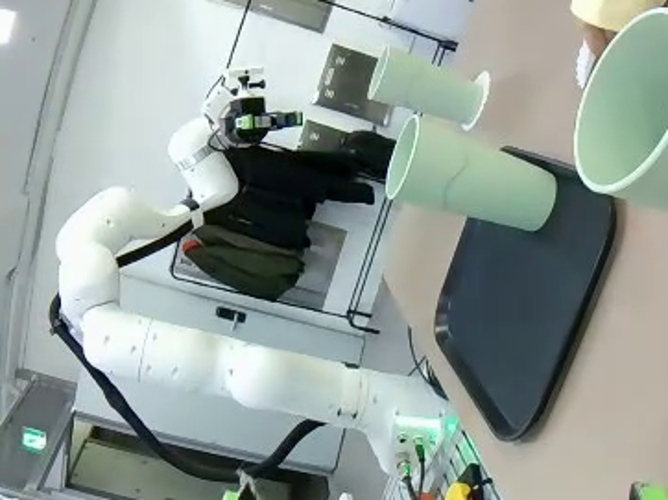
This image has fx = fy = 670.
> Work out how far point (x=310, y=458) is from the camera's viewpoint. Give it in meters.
4.809
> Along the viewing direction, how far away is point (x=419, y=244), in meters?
1.096
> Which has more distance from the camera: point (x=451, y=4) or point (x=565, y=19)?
point (x=451, y=4)
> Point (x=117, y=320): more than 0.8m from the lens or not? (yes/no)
yes
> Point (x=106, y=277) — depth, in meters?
1.088
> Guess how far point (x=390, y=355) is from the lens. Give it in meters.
4.136
